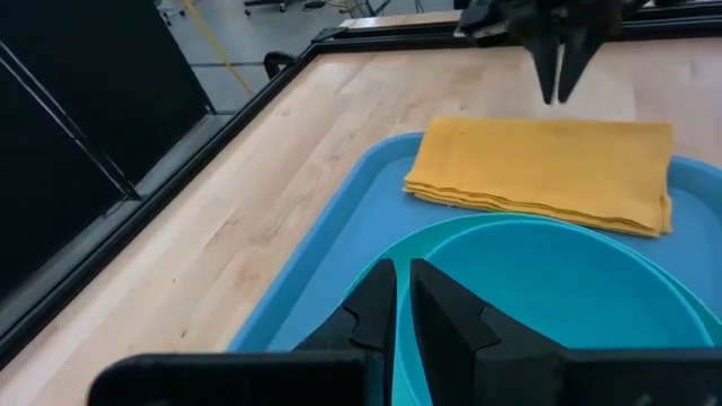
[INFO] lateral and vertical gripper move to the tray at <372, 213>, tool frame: left 0.002 m, then down 0.085 m
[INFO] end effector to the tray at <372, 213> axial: 0.270 m
